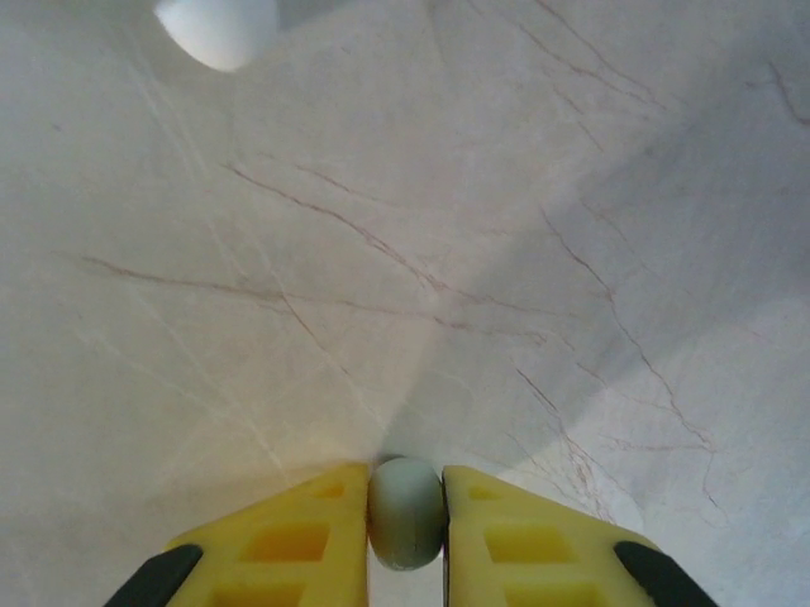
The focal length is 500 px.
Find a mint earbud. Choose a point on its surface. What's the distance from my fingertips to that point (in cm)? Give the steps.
Where the fingertips would meet: pixel (407, 492), depth ≈ 9.3 cm
Mint earbud: pixel (405, 512), depth ≈ 8.3 cm
Forward = object depth - fingertip depth = 8.3 - 9.3 = -1.0 cm
Right of the fingertips ≈ 0.0 cm
Down from the fingertips ≈ 0.0 cm
Straight-line distance = sqrt(forward^2 + right^2 + down^2) = sqrt((-1.0)^2 + 0.0^2 + 0.0^2) = 1.0 cm
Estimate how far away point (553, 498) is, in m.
0.12
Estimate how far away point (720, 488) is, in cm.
15.3
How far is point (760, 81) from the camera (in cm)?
9.3
